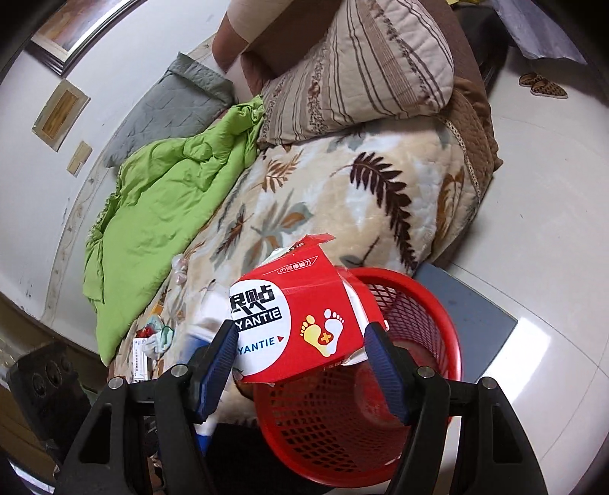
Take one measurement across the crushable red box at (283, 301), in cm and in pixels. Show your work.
Physical size ≈ 6.7 cm
Opposite edges: (260, 265), (326, 367)
Apparent size = √((326 - 260)² + (367 - 265)²) = 121 px
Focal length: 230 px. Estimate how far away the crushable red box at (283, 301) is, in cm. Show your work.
Depth = focal length × physical size / apparent size = 230 × 6.7 / 121 = 12.7 cm
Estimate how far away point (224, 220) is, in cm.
60.0
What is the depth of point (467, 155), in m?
0.289
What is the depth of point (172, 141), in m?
0.719
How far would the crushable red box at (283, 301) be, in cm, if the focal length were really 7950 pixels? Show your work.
Depth = focal length × physical size / apparent size = 7950 × 6.7 / 121 = 440.2 cm
